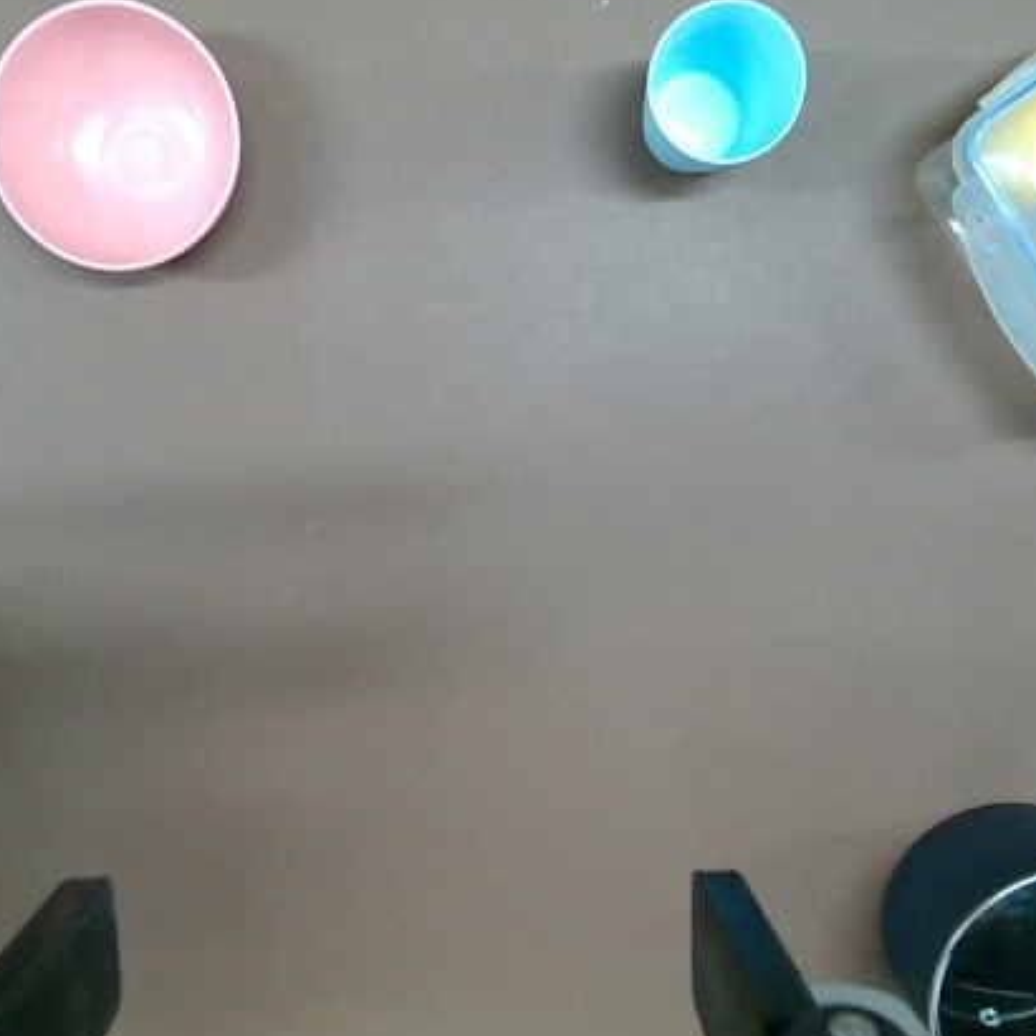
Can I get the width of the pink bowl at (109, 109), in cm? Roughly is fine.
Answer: 14
